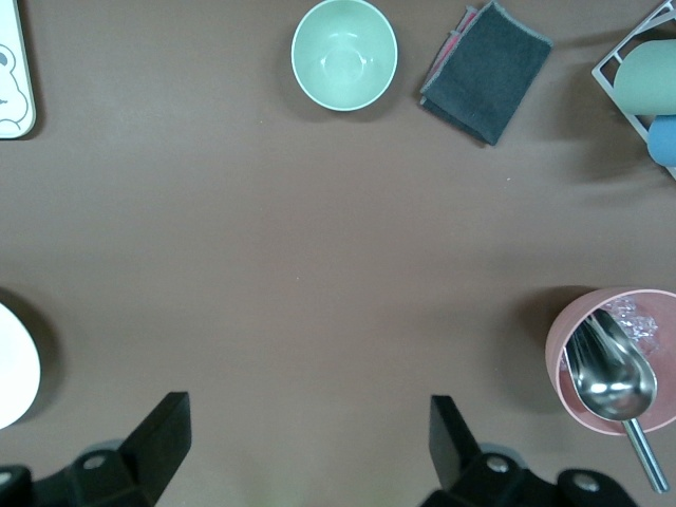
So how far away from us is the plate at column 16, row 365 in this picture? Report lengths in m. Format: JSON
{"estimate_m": 0.58}

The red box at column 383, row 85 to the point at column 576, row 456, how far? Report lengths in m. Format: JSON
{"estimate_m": null}

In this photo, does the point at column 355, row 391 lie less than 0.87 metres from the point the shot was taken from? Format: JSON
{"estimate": true}

